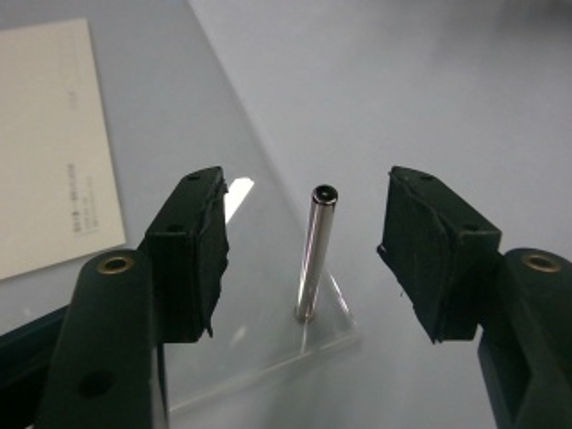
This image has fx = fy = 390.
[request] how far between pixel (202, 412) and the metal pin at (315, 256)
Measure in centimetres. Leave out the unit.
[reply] 6.7
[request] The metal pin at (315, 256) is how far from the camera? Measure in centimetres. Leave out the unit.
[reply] 10.3
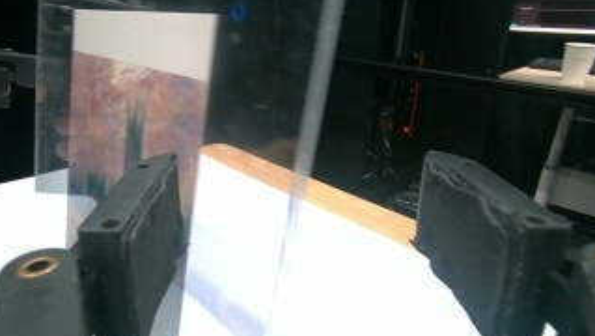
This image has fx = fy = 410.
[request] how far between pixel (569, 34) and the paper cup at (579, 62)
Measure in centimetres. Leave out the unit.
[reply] 42.8
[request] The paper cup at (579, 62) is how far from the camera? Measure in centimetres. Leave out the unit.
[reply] 109.4
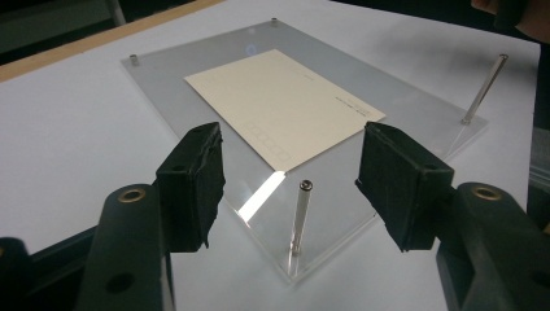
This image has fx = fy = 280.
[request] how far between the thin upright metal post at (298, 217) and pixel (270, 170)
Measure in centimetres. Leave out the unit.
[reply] 8.0
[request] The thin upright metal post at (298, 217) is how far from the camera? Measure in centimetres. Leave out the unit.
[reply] 15.3
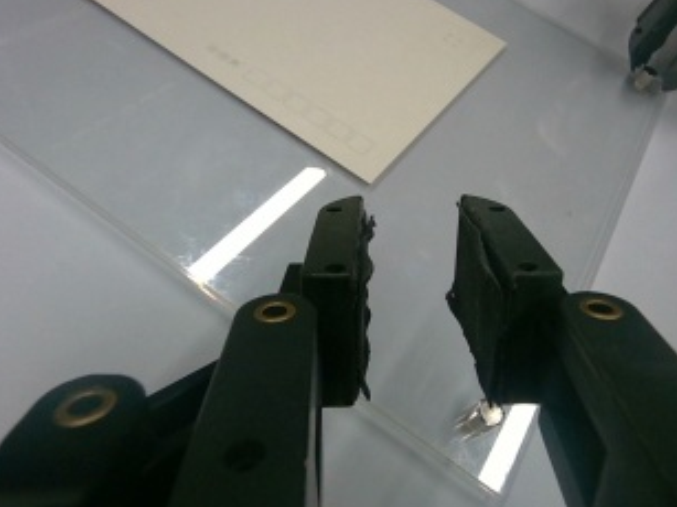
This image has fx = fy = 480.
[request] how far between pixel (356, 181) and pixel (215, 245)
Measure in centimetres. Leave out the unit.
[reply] 5.8
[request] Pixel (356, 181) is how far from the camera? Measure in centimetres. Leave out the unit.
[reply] 18.2
